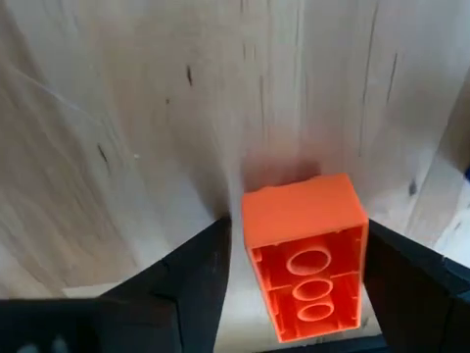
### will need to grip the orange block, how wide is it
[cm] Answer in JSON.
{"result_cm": 3.0}

